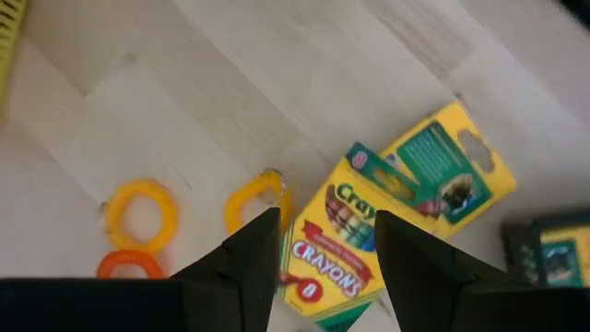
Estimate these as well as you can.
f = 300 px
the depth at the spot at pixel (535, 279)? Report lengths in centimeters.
16 centimeters

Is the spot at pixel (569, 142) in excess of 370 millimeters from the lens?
nope

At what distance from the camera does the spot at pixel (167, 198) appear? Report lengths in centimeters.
19 centimeters

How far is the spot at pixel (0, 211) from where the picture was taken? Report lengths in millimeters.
197 millimeters

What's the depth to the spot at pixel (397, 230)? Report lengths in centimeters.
9 centimeters

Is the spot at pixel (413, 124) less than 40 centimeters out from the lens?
yep

